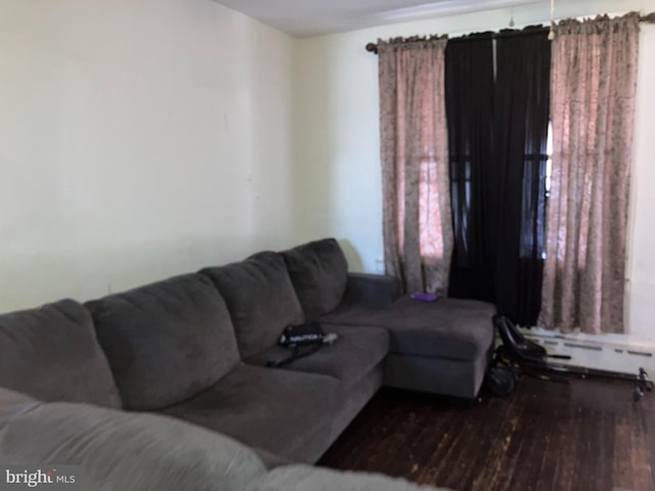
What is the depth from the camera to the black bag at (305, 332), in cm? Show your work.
Edge pixels: (279, 339), (325, 334)
Actual span parallel to the image plane ≈ 25.5 cm
Apparent span = √((325 − 279)² + (339 − 334)²) = 46 px
Focal length ≈ 540 px
Depth = focal length × actual span / apparent span = 540 × 25.5 / 46 = 299.3 cm
